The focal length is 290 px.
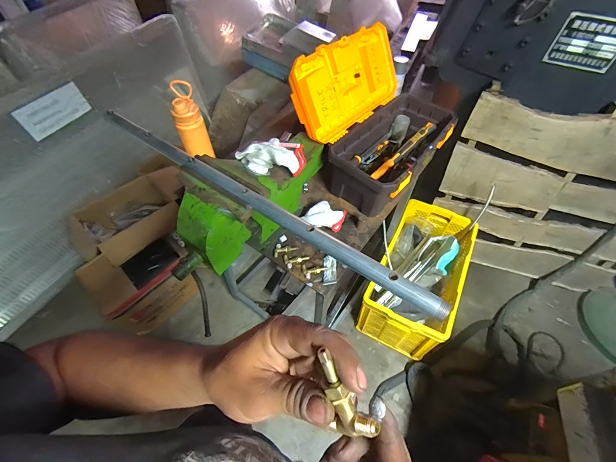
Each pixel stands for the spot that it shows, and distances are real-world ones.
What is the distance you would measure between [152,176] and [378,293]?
4.279 feet

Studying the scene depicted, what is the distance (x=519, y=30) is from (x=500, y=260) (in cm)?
106.3

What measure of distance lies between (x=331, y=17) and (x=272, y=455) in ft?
9.049

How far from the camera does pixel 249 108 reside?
1.595 m

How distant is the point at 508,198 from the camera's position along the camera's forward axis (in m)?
1.346

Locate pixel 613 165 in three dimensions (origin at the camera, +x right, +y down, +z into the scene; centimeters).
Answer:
(116.7, -25.0, 112.4)

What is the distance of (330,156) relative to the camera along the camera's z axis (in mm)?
769

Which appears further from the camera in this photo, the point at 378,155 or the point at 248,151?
the point at 378,155

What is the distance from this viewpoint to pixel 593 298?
5.089ft

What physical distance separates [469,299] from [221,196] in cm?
144.8

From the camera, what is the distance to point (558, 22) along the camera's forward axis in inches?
38.15

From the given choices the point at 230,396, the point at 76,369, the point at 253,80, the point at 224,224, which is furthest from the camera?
the point at 253,80

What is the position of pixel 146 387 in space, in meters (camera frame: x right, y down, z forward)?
(-0.155, 0.150, 0.281)

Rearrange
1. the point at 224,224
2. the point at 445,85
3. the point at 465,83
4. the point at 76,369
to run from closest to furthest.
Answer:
the point at 76,369 < the point at 224,224 < the point at 465,83 < the point at 445,85

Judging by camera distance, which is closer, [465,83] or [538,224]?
[465,83]

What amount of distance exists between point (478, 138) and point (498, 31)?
37.6cm

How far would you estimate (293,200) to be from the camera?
81.0cm

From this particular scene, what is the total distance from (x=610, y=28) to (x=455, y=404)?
1.476 meters

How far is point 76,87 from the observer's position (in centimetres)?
126.3

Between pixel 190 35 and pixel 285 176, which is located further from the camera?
pixel 190 35

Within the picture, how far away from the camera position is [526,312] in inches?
60.77

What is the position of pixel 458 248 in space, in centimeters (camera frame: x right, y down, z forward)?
(71.7, 8.5, 140.0)

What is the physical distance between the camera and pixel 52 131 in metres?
1.237
